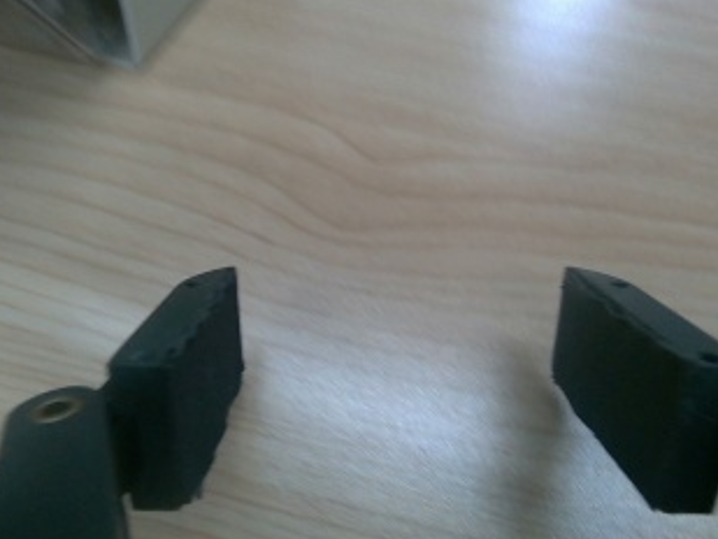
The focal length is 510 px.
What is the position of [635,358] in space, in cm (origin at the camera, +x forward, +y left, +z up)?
(7.3, -4.0, -1.3)

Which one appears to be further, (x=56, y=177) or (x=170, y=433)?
(x=56, y=177)

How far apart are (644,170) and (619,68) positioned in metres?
0.044

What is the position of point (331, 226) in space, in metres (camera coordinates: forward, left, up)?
(0.133, 0.007, 0.011)

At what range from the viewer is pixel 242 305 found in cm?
12.0

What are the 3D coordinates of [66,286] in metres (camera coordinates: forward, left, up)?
(0.121, 0.071, -0.004)

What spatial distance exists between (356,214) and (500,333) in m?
0.048

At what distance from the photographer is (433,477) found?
0.339ft

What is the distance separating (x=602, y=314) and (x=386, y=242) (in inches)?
2.40

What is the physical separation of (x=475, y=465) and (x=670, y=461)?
44 mm

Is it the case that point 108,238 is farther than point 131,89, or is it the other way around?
point 131,89

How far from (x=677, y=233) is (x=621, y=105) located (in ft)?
0.159

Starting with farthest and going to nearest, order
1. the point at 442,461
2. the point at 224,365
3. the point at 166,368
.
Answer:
the point at 442,461 > the point at 224,365 > the point at 166,368

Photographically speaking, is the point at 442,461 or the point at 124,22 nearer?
the point at 442,461

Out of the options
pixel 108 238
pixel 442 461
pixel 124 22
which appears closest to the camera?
pixel 442 461

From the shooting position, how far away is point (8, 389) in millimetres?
108

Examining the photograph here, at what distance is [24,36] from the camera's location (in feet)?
0.549

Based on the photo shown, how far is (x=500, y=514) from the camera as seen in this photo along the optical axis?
100mm

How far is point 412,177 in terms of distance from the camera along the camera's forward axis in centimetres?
14.2

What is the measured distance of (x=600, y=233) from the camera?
0.446 feet

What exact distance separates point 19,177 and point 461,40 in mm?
144

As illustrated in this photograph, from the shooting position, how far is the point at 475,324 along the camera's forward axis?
0.397 ft

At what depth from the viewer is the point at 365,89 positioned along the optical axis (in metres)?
0.159
